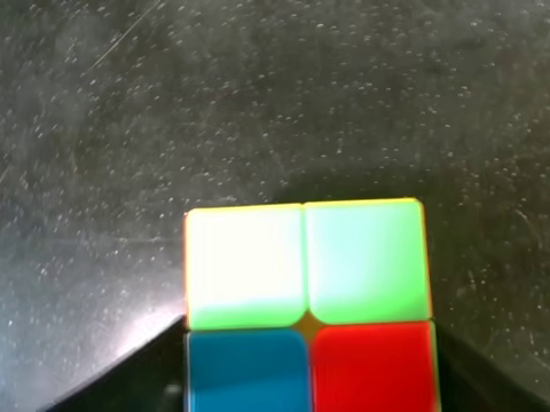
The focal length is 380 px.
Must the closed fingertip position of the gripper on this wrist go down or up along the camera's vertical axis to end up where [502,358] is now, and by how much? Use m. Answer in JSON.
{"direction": "down", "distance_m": 0.019}

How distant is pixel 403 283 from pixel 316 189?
0.200 ft

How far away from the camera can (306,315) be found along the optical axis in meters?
0.076

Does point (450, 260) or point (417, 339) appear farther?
point (450, 260)

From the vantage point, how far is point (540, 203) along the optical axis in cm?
12.0

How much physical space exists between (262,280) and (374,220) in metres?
0.026

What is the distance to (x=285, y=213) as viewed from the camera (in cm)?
7.9

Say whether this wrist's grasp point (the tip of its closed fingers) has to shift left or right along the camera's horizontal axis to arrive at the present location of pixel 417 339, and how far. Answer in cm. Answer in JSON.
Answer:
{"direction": "right", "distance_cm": 1.9}

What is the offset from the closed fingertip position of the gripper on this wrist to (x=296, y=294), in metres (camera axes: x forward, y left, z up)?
(-0.022, 0.005, 0.013)

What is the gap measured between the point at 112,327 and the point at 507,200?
142 mm

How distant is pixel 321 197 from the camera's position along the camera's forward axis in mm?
130

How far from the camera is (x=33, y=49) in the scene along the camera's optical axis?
15.1 centimetres

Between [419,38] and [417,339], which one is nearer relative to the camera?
[417,339]

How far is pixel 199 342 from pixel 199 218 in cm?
2.5

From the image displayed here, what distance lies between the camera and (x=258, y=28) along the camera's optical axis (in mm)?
141

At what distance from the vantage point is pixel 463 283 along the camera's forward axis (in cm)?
12.0

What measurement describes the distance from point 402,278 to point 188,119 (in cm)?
9.8

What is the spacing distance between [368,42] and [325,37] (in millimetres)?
16

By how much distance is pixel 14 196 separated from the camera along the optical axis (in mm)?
143

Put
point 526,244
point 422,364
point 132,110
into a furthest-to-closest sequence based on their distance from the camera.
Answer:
1. point 132,110
2. point 526,244
3. point 422,364

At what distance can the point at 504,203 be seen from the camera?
122 mm

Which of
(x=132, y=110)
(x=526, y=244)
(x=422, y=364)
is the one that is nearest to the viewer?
(x=422, y=364)

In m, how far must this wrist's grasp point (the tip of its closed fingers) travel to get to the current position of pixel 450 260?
0.057

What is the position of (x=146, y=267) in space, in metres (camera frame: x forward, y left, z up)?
(0.134, 0.044, -0.021)

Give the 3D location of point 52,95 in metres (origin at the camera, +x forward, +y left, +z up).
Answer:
(0.147, 0.082, 0.041)

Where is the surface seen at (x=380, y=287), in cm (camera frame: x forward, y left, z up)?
(7.5, -2.2, -1.7)
